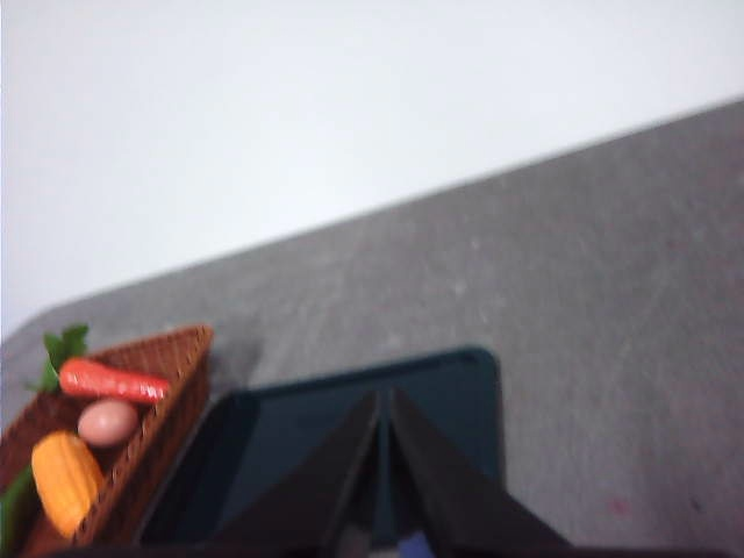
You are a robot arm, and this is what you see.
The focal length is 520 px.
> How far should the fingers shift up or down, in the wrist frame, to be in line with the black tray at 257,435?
21.1 cm down
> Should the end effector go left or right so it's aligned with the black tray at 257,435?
left
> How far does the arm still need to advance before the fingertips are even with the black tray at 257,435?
25.9 cm
